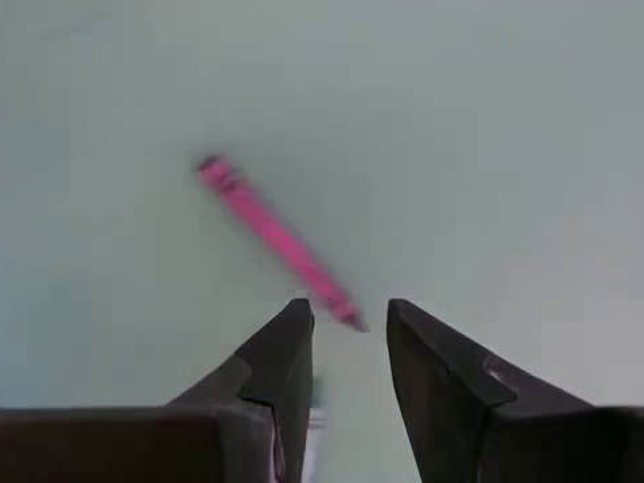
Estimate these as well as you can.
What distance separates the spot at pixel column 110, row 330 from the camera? 0.159 meters
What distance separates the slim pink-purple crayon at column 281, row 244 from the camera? 0.158 meters
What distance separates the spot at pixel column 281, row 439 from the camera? 0.062 meters
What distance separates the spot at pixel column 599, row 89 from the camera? 0.163 meters
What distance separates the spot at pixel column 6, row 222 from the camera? 0.135 meters
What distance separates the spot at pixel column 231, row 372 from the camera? 0.068 meters
